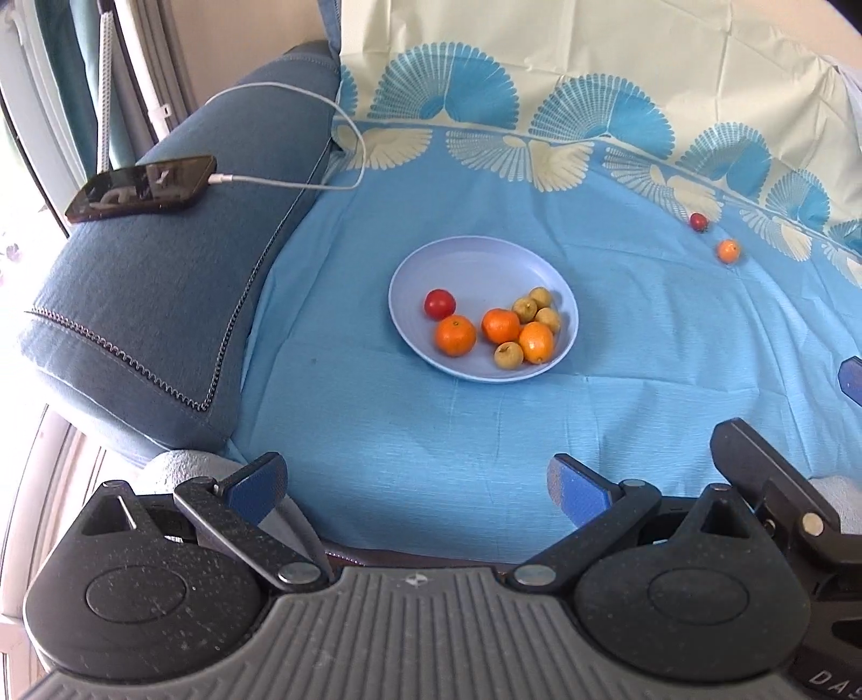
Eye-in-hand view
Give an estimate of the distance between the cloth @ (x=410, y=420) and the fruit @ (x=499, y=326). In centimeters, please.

11.8 centimeters

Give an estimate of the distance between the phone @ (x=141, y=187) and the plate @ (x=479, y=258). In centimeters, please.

36.0 centimeters

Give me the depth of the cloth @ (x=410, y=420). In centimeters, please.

33.8 centimeters

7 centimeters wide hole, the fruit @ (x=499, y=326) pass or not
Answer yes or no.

yes

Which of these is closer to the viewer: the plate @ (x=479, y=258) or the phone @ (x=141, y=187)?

the phone

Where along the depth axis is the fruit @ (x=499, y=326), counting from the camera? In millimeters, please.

362 millimeters

